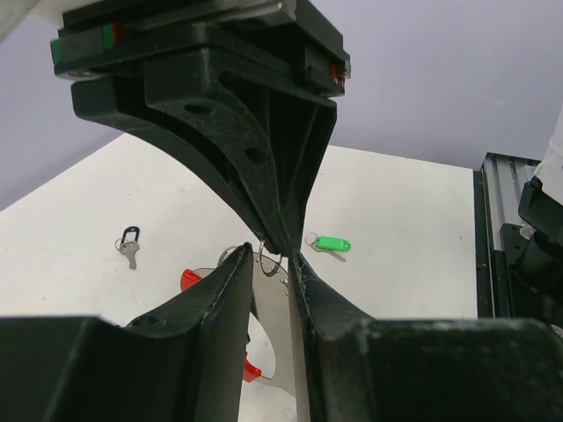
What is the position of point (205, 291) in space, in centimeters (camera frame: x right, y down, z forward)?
(-2.1, 2.1, 9.6)

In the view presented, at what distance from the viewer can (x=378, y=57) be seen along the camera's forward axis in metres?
0.612

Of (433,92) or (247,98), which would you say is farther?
(433,92)

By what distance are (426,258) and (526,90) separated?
351 millimetres

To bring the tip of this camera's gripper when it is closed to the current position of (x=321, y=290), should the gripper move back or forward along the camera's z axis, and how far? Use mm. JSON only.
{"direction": "back", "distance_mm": 53}

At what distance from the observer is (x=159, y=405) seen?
0.051m

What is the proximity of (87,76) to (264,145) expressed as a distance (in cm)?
5.6

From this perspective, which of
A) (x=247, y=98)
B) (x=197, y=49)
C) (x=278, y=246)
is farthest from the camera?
(x=278, y=246)

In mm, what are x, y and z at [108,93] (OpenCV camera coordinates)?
(-49, -35, 98)

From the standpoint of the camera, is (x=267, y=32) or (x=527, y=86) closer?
(x=267, y=32)

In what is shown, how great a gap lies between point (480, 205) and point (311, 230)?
0.896 feet

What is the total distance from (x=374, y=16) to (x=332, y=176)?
0.276 m

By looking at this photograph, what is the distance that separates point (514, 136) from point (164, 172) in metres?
0.630

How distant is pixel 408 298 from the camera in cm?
40.5

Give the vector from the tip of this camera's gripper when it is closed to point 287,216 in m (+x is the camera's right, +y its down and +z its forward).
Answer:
(0.008, -0.016, 0.013)

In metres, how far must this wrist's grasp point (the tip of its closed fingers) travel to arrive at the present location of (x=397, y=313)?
0.292

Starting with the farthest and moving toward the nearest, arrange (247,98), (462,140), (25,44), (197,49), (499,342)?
(462,140) → (25,44) → (247,98) → (197,49) → (499,342)

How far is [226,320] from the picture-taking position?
0.285 feet

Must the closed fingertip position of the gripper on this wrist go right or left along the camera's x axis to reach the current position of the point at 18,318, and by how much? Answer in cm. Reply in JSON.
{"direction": "left", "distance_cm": 2.2}

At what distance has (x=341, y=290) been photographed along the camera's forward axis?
41.7 cm

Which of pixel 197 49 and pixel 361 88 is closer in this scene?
pixel 197 49

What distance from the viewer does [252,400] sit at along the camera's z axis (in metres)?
0.321

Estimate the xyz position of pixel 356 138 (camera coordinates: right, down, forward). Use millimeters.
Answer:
(161, -160, 721)

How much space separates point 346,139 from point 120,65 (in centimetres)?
67.5

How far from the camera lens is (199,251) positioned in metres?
0.471

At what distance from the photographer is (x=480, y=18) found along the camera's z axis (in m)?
0.524

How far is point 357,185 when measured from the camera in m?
0.583
